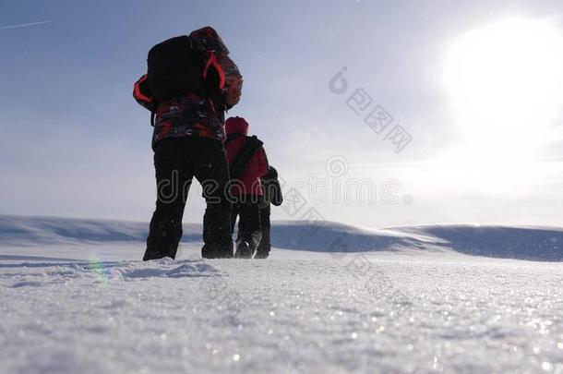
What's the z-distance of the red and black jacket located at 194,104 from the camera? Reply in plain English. Seen from the camera, the red and black jacket located at 194,104 lies at a depth of 380.8 cm.
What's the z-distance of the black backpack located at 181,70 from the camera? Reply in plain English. Seen from the camera, the black backpack located at 181,70 lies at a depth of 370.5 cm.
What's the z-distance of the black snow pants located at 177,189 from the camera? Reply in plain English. Seen from the camera, the black snow pants located at 177,189 lies at a depth of 376.6 cm.
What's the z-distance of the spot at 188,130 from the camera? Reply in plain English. Seen from the camera, the spot at 188,130 lies at a depth of 375.2 cm.
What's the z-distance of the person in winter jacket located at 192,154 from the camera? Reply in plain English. Seen from the camera, the person in winter jacket located at 192,154 lies at a depth of 378.9 cm.
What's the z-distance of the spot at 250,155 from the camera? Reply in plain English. Seen from the camera, the spot at 250,155 lies at a depth of 516.8 cm.
